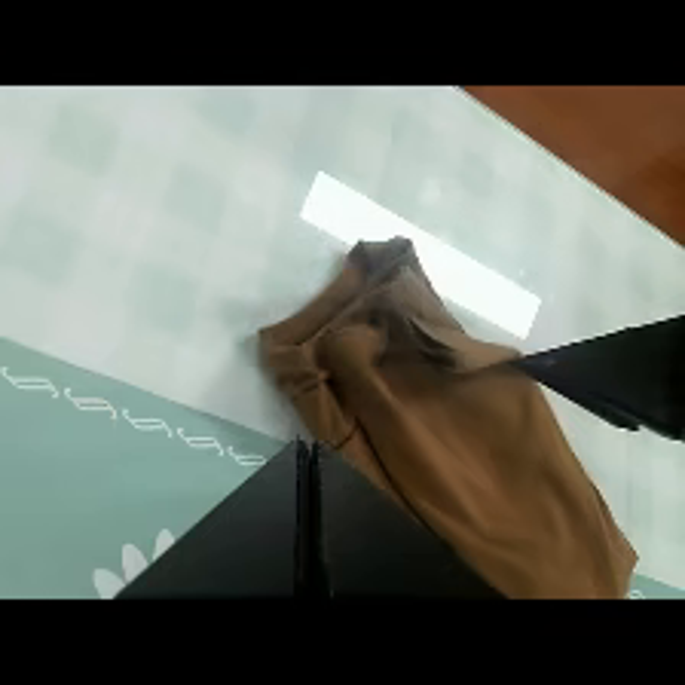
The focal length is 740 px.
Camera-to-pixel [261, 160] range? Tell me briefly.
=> Looks like 52.1 cm.
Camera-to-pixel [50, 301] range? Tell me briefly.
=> Looks like 41.3 cm.
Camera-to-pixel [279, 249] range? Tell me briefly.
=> Looks like 50.9 cm.
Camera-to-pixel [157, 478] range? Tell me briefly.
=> Looks like 42.1 cm.
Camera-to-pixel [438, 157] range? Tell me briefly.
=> Looks like 62.5 cm.
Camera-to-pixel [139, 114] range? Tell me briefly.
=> Looks like 47.6 cm.
